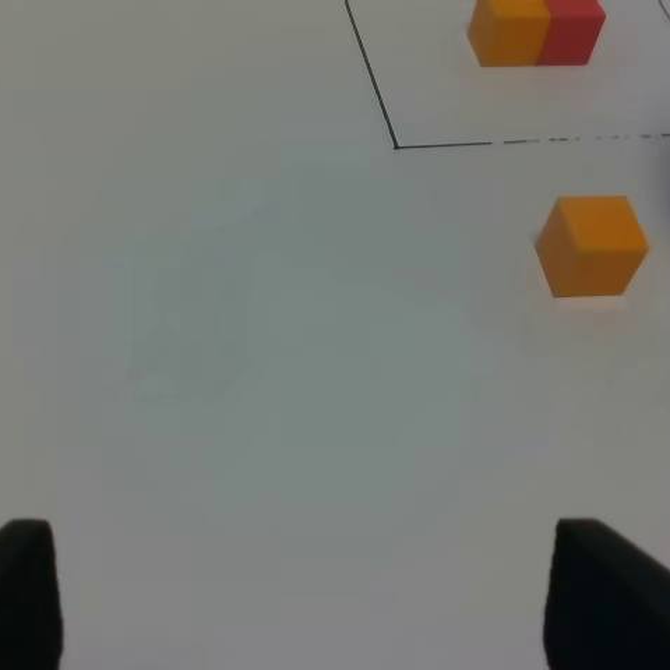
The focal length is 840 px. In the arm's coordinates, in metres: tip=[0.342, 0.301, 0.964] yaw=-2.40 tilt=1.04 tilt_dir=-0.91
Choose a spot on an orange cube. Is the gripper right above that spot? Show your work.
Orange cube: at (592, 247)
Spot straight below the gripper: below the image
Error right in the image ≈ 0.188 m
Error up in the image ≈ 0.257 m
Image right, in the arm's axes = (cos(yaw), sin(yaw)) = (cos(-2.40), sin(-2.40)) = (-0.737, -0.675)
Image up, in the arm's axes = (-sin(yaw), cos(yaw)) = (0.675, -0.737)
Move = error right × image right + error up × image up = 0.188 × (-0.737, -0.675) + 0.257 × (0.675, -0.737) = (0.035, -0.316) m
Goal = tip + move = (0.342, 0.301) + (0.035, -0.316) = (0.377, -0.015) m
Length of the move = √(0.035² + (-0.316)²) = 0.318 m
Lined up (within 0.02 m)? 0.318 ≥ 0.02, so no
